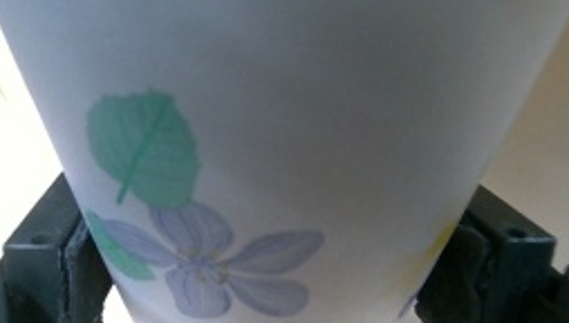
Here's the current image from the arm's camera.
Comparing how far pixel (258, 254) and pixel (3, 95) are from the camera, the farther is pixel (3, 95).
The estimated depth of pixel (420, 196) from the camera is 2 in.
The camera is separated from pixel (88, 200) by 2 in.
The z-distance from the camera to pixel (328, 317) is 3 in.
